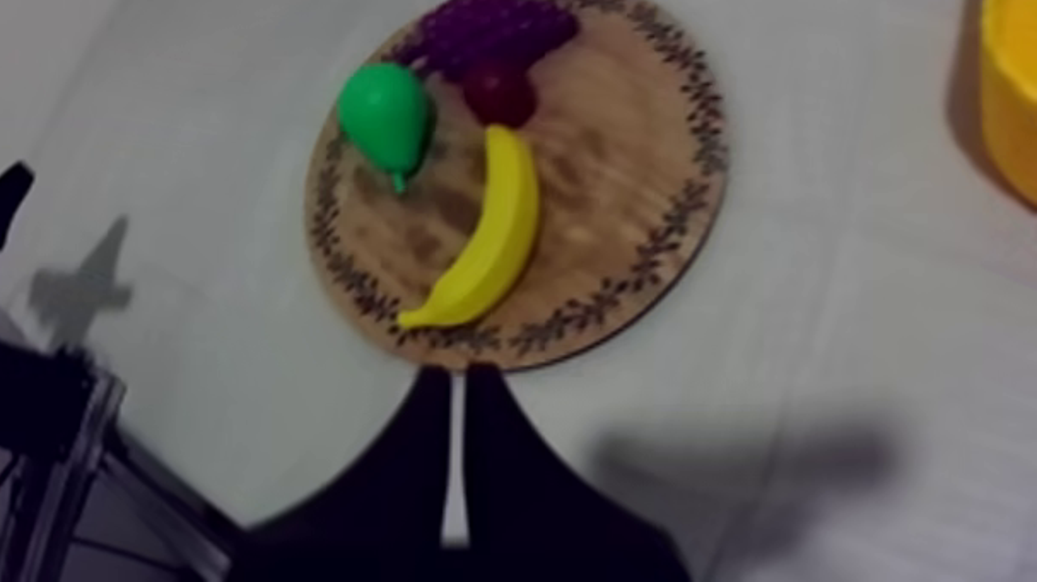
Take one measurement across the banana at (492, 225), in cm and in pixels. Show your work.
Physical size ≈ 12.3 cm
Edge pixels: (444, 327), (530, 146)
Size in pixels = √((530 - 444)² + (327 - 146)²) = 200 px
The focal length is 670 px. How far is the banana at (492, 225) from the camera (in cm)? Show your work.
Distance from the camera = focal length × physical size / size in pixels = 670 × 12.3 / 200 = 41.2 cm
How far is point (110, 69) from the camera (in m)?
0.715
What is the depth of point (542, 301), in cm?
38.8
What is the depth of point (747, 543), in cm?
30.5
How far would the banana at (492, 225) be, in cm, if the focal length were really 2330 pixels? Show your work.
Distance from the camera = focal length × physical size / size in pixels = 2330 × 12.3 / 200 = 143.3 cm
